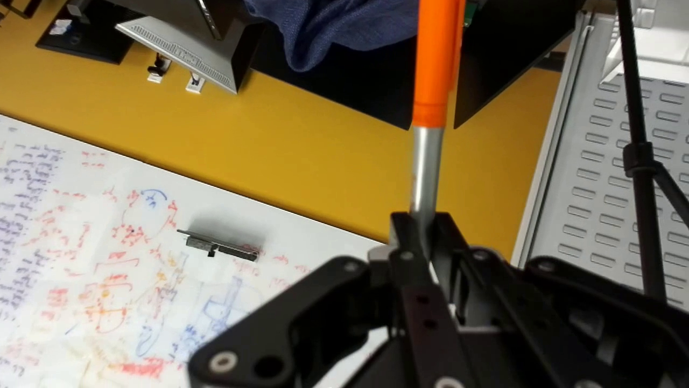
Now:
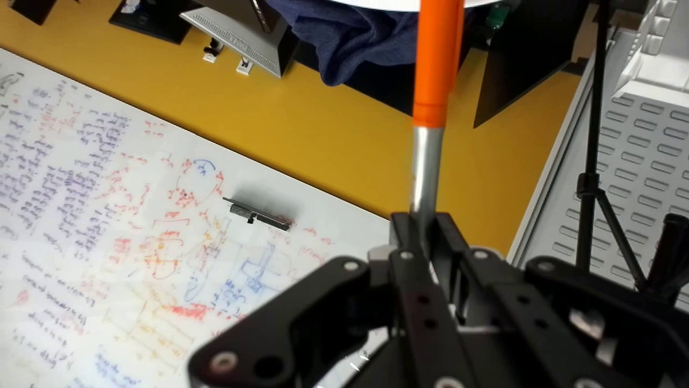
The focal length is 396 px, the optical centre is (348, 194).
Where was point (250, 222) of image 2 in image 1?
[210, 255]
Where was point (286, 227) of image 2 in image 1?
[253, 257]
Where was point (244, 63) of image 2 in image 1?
[195, 81]
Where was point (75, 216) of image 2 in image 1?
[0, 268]
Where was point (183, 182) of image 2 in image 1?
[130, 217]
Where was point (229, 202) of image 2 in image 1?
[185, 235]
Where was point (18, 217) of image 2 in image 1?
out of view
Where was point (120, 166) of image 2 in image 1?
[53, 205]
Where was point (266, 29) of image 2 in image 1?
[217, 36]
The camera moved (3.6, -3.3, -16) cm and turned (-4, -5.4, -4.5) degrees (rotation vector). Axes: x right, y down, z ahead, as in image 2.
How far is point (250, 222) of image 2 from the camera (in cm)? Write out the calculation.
Same point in image 1: (210, 255)
Lens distortion: small
Corrected for the turn = (210, 255) rotated by (4, 5.4, 4.5) degrees = (248, 217)
Shift in y = 217 - 222 = -5 px, too small to triangulate
Depth by eye ≈ 174.1 cm
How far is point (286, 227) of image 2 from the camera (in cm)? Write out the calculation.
Same point in image 1: (253, 257)
Lens distortion: small
Corrected for the turn = (253, 257) rotated by (4, 5.4, 4.5) degrees = (289, 222)
Shift in y = 222 - 227 = -5 px, too small to triangulate
Depth by eye ≈ 168.1 cm
